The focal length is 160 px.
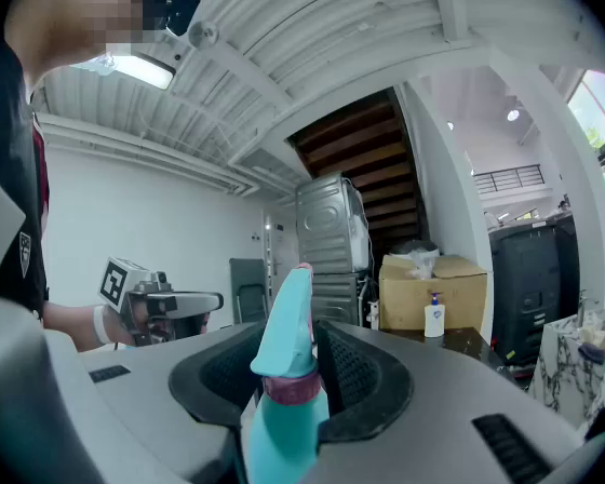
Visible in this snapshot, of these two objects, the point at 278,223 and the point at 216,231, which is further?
the point at 278,223

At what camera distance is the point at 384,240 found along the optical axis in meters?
2.562

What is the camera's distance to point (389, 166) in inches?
70.43

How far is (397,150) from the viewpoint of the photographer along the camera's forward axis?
1.558 meters

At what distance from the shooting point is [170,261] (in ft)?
5.293

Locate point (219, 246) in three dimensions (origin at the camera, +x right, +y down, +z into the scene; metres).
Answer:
(-1.190, 0.073, 2.189)

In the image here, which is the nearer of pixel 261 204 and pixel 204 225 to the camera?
pixel 204 225

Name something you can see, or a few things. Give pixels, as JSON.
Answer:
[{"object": "pink collar", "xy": [291, 386]}]

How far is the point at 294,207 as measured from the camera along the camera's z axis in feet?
12.100

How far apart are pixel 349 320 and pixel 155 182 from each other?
8.437 ft

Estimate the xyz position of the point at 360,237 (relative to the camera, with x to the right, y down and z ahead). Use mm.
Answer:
(466, -38, 1274)

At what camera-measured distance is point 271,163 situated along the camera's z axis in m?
2.345

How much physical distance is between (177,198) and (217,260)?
3.313 ft

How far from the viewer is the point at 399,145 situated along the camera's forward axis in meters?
1.537

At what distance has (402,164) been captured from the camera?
1.700m

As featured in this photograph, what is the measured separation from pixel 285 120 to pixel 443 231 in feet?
6.371

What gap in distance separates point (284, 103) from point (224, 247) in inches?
78.16

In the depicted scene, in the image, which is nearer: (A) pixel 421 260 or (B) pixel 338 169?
(A) pixel 421 260
